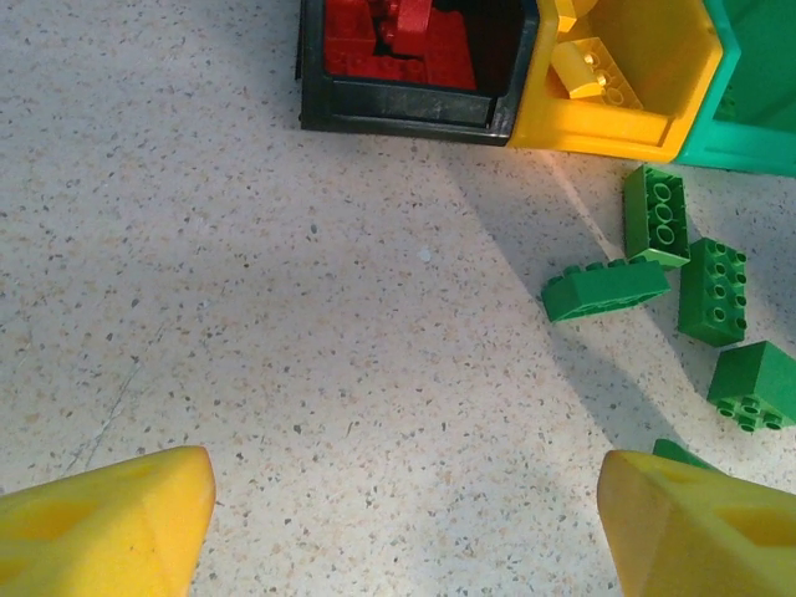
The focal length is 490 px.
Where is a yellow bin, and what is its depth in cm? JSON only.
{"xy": [623, 69], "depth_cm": 34.5}
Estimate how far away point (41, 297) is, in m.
0.22
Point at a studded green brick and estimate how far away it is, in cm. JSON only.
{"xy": [753, 386], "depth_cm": 26.9}
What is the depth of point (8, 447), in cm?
19.6
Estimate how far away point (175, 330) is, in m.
0.23
